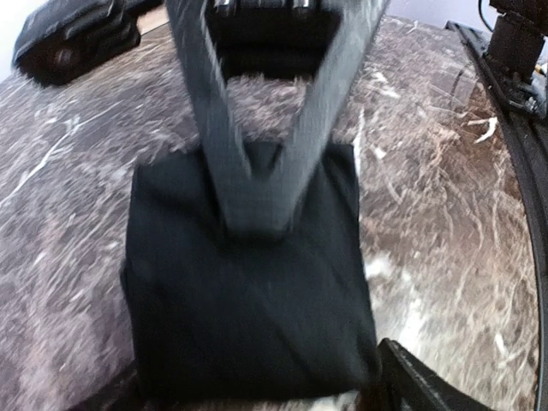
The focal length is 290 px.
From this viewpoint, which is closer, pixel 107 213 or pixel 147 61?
pixel 107 213

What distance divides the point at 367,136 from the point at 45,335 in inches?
8.23

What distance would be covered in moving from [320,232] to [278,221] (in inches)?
0.48

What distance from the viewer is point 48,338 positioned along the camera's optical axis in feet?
0.330

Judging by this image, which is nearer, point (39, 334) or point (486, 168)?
point (39, 334)

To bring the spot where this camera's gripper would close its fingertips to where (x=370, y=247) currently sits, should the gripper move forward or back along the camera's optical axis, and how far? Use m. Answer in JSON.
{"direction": "forward", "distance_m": 0.033}

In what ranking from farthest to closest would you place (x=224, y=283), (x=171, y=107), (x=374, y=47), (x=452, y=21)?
1. (x=452, y=21)
2. (x=374, y=47)
3. (x=171, y=107)
4. (x=224, y=283)

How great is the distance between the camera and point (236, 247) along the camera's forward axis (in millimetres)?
77

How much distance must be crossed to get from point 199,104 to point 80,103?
0.780 ft

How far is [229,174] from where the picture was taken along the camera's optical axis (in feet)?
0.233

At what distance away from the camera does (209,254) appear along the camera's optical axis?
0.076 meters

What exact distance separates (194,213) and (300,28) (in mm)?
64

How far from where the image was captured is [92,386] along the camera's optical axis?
0.090 metres

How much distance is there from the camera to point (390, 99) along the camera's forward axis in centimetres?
20.0

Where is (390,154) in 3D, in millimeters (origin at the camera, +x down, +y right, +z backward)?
(-31, 73, -162)

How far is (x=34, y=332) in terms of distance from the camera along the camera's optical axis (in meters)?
0.102

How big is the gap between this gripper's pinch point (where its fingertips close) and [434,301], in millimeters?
72

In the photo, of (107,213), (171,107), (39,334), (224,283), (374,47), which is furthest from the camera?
(374,47)

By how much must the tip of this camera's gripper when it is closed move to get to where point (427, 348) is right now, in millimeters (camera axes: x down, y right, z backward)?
(2, 61, -3)

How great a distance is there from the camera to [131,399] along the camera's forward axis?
2.64 inches

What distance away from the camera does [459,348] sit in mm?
93

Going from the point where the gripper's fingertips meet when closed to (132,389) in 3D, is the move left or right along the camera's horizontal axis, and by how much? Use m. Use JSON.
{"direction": "left", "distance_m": 0.042}

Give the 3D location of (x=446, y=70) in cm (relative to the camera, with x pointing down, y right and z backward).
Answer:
(-13.8, 18.3, -23.9)

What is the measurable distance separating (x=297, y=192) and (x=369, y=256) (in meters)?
0.069

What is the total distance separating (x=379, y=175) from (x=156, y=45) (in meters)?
0.303

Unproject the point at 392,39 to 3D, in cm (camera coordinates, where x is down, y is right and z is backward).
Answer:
(-19.6, 14.8, -28.6)

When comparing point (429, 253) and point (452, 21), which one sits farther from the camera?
point (452, 21)
